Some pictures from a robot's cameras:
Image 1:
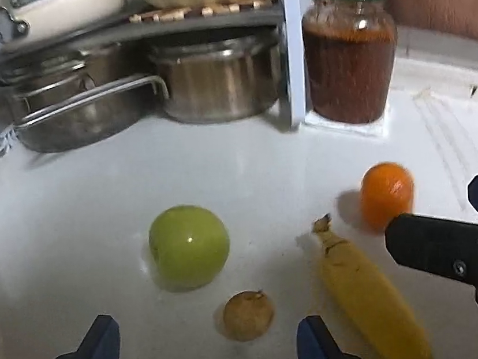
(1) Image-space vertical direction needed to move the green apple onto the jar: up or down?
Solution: up
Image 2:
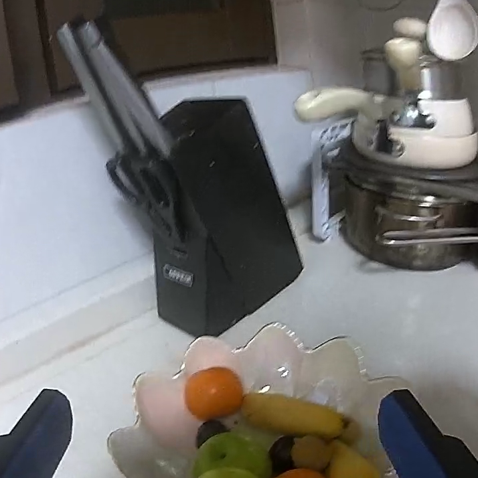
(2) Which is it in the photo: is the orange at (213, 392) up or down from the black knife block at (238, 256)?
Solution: down
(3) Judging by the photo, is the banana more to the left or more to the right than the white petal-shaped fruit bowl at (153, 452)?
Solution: right
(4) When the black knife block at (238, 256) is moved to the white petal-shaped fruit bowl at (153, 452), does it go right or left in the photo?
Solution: left
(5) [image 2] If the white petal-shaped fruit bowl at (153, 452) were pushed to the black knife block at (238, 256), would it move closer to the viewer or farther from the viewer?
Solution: farther
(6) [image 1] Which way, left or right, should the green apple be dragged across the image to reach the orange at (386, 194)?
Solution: right
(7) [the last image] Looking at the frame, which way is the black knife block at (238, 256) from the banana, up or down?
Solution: up
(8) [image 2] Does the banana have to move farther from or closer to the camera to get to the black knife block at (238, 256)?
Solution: farther
